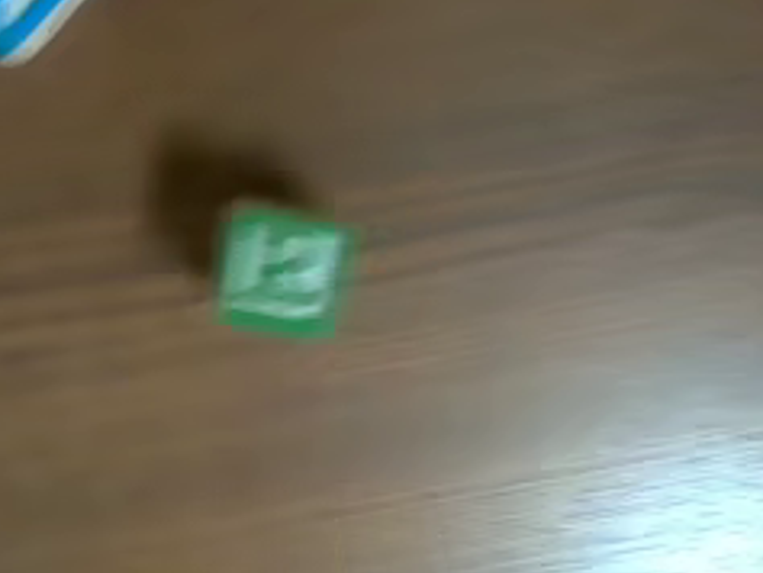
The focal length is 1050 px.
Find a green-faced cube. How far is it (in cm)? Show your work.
Position in the image: (288, 252)
Endpoints: (222, 261), (345, 285)
Size in the image = sqrt((345 - 222)^2 + (285 - 261)^2) = 125 px
Actual size: about 3.2 cm
Distance = focal length * actual size / size in the image = 1050 * 3.2 / 125 = 26.9 cm
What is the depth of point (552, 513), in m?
0.336
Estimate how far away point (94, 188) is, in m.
0.283
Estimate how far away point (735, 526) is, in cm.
34.7
